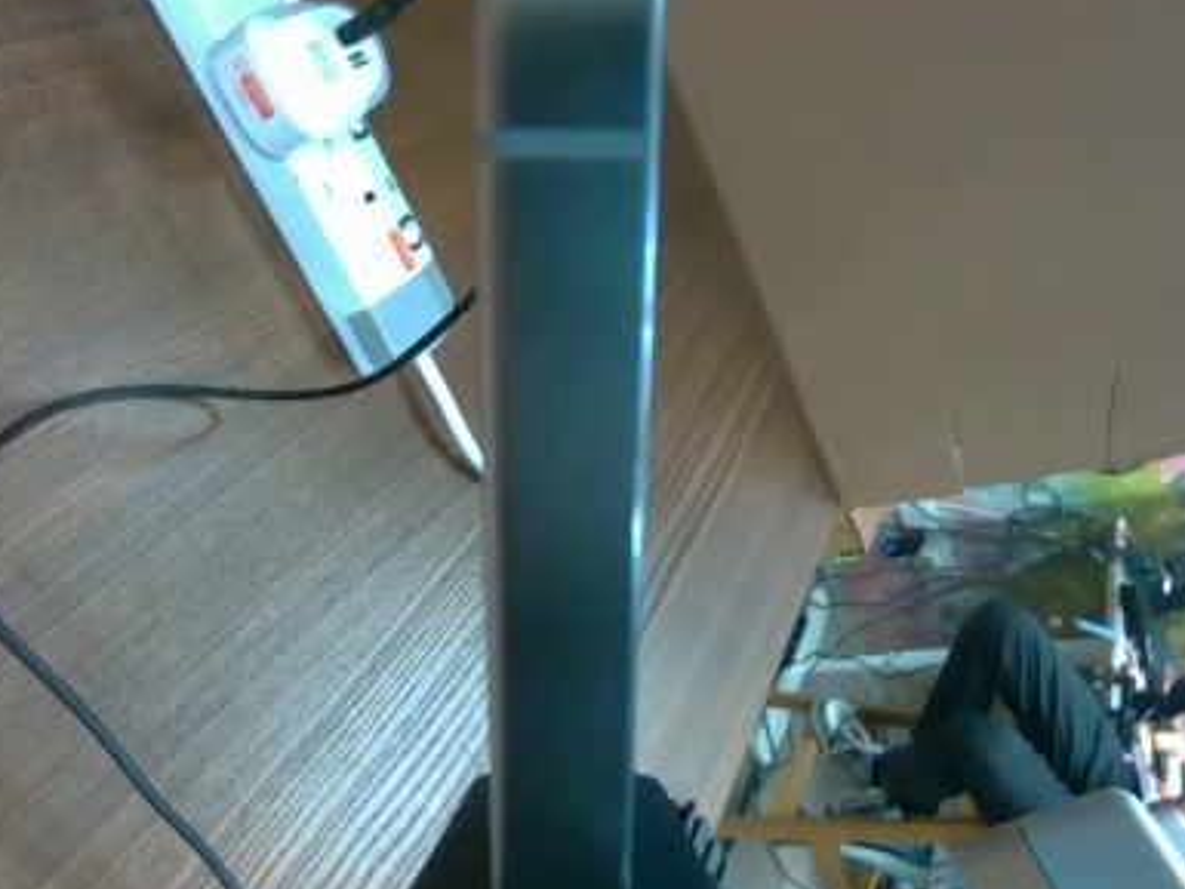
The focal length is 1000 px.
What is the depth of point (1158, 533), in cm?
222.6
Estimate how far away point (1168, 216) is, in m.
0.663
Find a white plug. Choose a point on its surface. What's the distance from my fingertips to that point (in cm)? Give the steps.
Where the fingertips would meet: at (561, 826), depth: about 9.5 cm
White plug: at (300, 84), depth: about 37.7 cm
Forward = object depth - fingertip depth = 37.7 - 9.5 = 28.2 cm
Right of the fingertips: about -10.2 cm
Down from the fingertips: about -18.1 cm
Total distance = sqrt(forward^2 + right^2 + down^2) = sqrt(28.2^2 + (-10.2)^2 + (-18.1)^2) = 35.0 cm
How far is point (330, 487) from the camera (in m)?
0.429
